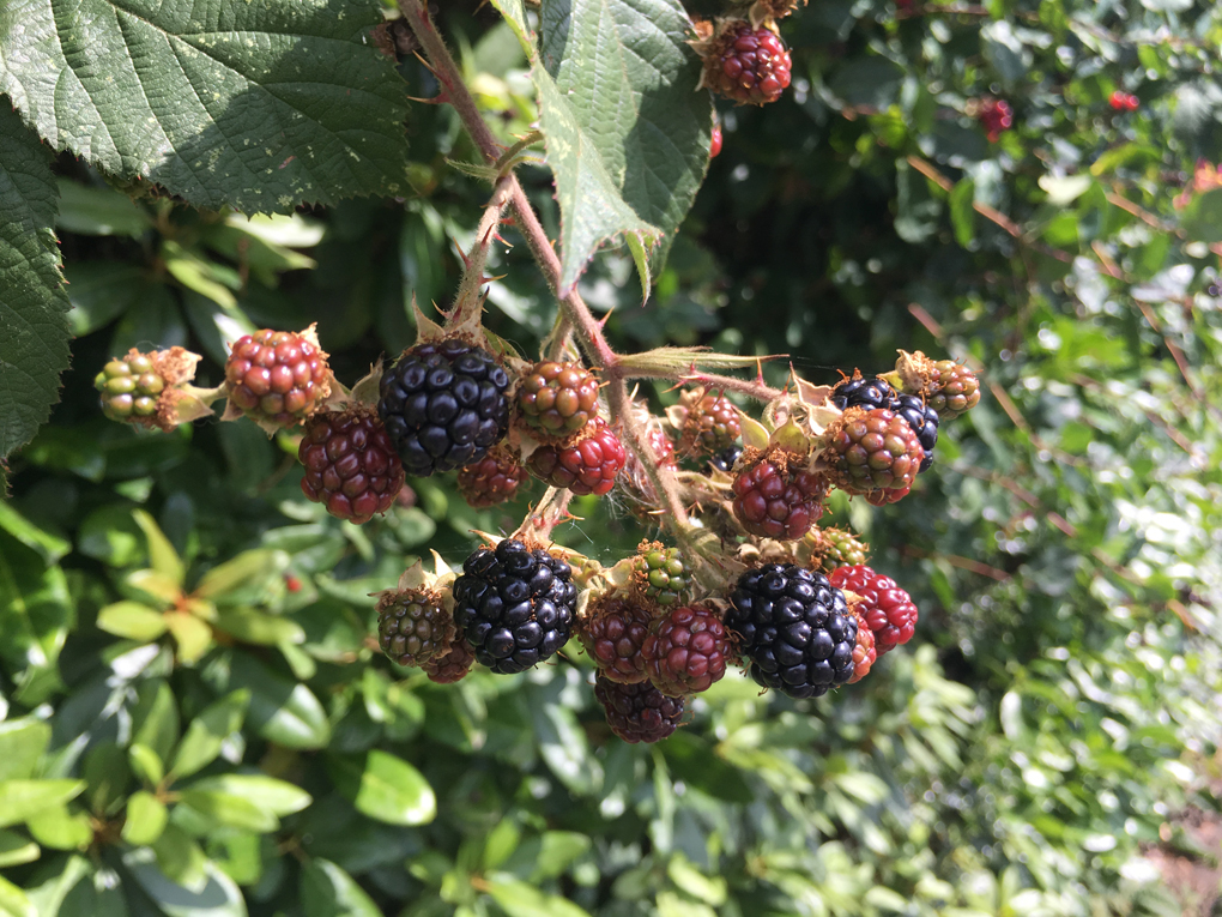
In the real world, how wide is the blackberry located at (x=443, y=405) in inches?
0.8 inches

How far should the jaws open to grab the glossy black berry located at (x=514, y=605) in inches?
0.8 inches

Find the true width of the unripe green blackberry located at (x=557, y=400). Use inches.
0.5 inches

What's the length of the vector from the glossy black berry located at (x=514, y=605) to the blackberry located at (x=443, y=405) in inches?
1.4 inches

